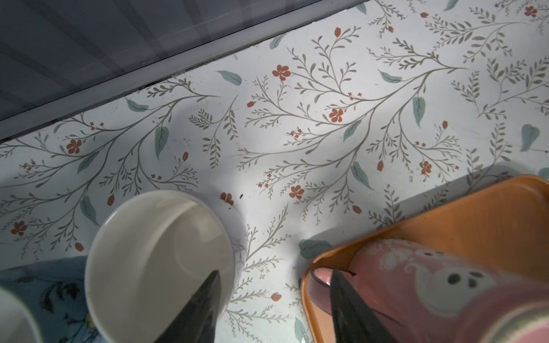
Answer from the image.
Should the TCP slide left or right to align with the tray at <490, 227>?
right

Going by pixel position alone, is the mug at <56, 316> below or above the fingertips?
below

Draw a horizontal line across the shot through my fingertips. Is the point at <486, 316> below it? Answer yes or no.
yes

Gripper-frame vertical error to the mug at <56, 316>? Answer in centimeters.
1.7 cm down

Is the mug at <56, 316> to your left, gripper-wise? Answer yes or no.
yes

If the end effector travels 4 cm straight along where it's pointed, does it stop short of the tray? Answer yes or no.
yes

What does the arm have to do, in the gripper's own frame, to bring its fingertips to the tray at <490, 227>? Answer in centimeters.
21.7 cm right, 4.5 cm down and 8.4 cm forward

